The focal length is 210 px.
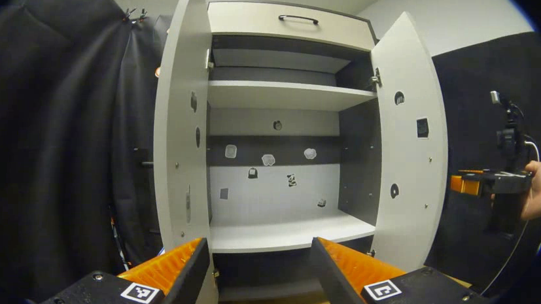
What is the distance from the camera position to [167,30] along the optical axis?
705mm

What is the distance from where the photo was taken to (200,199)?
34.7 cm

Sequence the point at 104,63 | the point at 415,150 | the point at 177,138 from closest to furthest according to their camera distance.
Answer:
the point at 177,138 < the point at 415,150 < the point at 104,63

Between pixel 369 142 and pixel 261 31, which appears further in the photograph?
pixel 369 142

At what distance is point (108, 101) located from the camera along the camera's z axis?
0.605 metres

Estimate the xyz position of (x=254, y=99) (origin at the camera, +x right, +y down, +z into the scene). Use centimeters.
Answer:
(-4.5, -17.5, 59.0)

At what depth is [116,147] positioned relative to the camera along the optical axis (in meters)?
0.658

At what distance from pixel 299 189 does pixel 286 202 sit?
70 mm

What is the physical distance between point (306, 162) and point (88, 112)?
79.9cm

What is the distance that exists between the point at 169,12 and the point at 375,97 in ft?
3.255

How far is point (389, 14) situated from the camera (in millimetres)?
1328

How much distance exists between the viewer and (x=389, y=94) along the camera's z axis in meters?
0.468

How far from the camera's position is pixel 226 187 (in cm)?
67.8

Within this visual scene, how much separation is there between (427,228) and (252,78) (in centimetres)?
73.4

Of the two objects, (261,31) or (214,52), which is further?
(214,52)

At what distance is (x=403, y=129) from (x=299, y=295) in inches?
22.82

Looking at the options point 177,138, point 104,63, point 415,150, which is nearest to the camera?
point 177,138

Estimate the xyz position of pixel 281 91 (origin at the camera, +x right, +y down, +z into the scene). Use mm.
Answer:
(30, -177, 517)

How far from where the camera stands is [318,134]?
2.439ft

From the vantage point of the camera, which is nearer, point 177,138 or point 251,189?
point 177,138

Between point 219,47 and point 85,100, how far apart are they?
19.25 inches

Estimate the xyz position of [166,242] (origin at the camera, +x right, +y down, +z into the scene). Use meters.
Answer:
(-0.106, 0.107, 0.178)

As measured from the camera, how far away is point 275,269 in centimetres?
60.0
